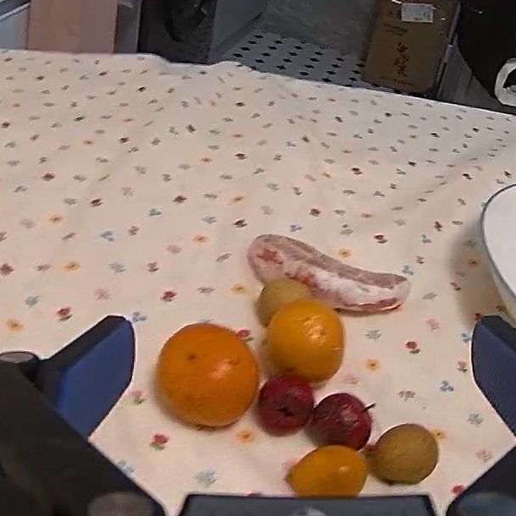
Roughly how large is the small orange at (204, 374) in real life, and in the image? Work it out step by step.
Physical span ≈ 4.1 cm
Opposite edges: (157, 363), (257, 388)
Span in pixels = sqrt((257 - 157)^2 + (388 - 363)^2) = 103 px
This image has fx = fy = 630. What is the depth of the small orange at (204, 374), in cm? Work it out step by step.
Depth = focal length * physical span / span in pixels = 630 * 4.1 / 103 = 25.1 cm
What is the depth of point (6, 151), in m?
0.38
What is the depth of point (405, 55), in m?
2.53
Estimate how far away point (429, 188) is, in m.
0.46
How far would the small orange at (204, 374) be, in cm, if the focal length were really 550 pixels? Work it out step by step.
Depth = focal length * physical span / span in pixels = 550 * 4.1 / 103 = 21.9 cm
